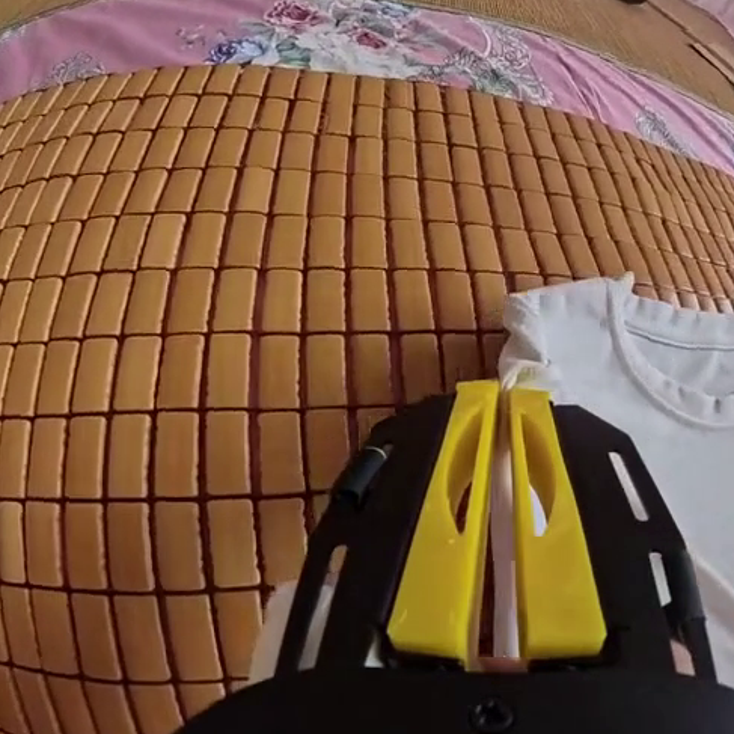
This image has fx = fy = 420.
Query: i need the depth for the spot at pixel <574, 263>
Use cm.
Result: 25.0 cm.
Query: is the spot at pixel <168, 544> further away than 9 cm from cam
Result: Yes.
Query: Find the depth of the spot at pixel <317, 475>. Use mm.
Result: 189 mm.
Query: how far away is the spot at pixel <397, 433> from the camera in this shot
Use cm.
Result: 10.0 cm.
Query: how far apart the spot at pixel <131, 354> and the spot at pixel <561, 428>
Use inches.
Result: 7.7 in.
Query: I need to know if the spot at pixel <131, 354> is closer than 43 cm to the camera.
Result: Yes.
